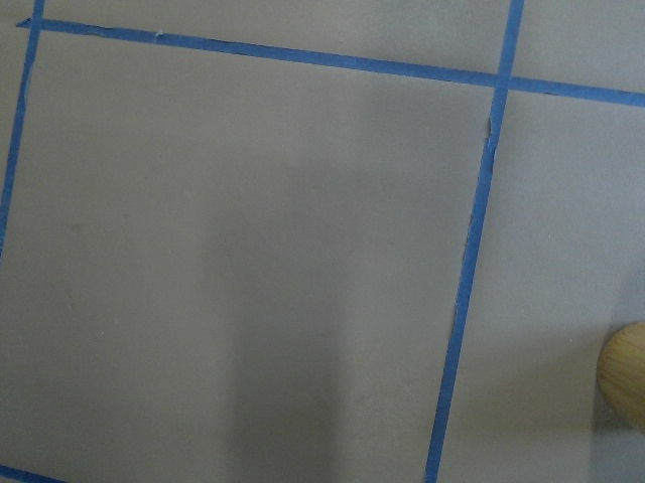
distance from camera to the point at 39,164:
404 mm
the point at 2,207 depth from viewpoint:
408 mm
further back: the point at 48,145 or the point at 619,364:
the point at 48,145
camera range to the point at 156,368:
392 mm
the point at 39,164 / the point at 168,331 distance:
185 mm
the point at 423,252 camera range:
367 mm
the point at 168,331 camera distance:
391 mm
